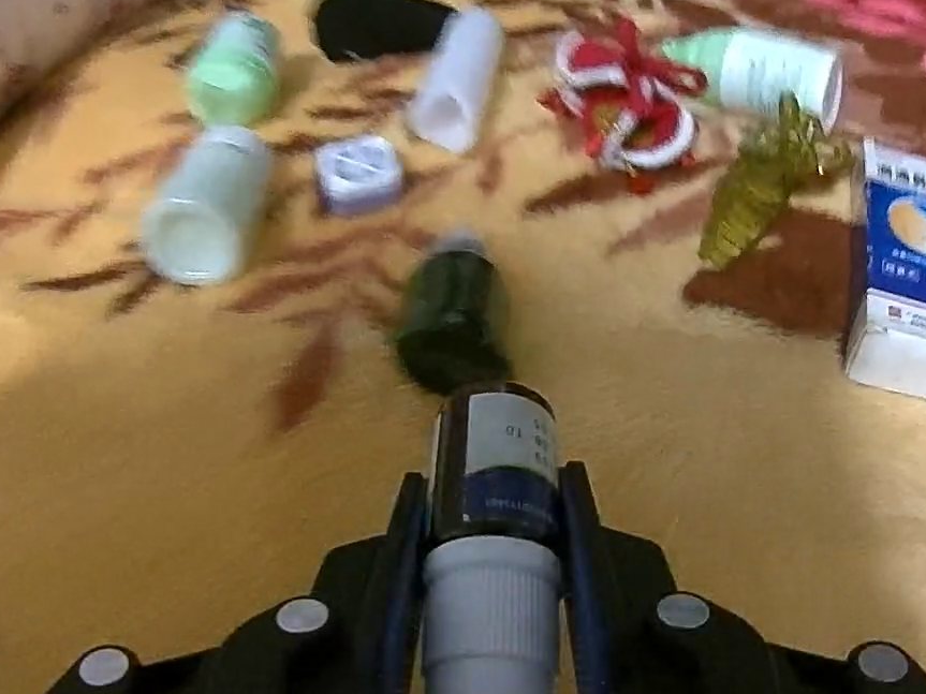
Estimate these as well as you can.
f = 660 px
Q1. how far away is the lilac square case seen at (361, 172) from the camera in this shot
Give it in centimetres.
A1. 26.9 cm

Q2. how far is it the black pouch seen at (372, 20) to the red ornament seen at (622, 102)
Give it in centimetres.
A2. 18.5 cm

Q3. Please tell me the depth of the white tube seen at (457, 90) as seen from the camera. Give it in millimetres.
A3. 284 mm

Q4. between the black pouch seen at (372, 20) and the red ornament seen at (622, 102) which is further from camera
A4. the black pouch

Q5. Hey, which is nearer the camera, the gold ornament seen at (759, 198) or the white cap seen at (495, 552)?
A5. the white cap

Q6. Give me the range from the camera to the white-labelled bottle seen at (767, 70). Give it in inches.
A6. 11.5 in

